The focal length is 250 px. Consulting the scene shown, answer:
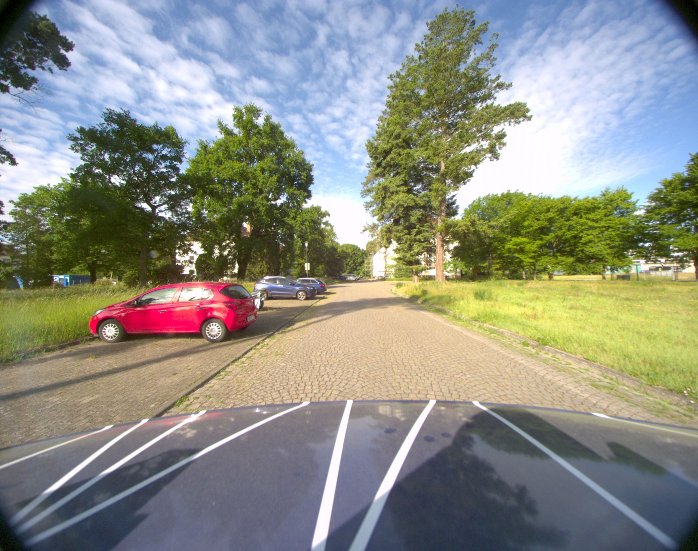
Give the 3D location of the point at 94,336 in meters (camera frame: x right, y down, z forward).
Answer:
(-6.26, 1.43, 6.00)

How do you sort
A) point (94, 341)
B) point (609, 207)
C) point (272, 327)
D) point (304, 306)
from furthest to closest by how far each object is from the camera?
point (609, 207) > point (304, 306) > point (272, 327) > point (94, 341)

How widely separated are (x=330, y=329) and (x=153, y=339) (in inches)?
176

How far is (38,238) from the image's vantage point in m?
34.2

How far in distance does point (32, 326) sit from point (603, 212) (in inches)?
1581

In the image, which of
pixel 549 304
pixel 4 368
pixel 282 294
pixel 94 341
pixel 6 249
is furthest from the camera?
pixel 6 249

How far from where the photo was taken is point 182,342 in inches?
259

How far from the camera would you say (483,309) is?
8599 millimetres

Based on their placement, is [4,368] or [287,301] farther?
[287,301]

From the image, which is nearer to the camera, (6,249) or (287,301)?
(287,301)

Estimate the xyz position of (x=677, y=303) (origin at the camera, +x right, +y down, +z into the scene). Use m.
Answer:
(13.15, 1.00, 9.85)

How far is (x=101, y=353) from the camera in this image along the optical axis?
5.67 m

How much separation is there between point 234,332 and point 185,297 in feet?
5.21

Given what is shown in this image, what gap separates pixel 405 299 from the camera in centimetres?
1671

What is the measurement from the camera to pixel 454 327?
26.2ft

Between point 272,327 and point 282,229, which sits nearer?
point 272,327

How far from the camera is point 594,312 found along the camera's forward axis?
8.59m

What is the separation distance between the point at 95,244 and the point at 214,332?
1048 inches

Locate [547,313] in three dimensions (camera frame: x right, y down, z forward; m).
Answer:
(6.80, 1.23, 8.47)

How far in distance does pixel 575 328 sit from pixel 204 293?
9823 mm

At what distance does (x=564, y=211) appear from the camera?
29.5 metres

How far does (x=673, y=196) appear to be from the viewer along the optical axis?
64.7 feet

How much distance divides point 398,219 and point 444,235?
18.4 feet
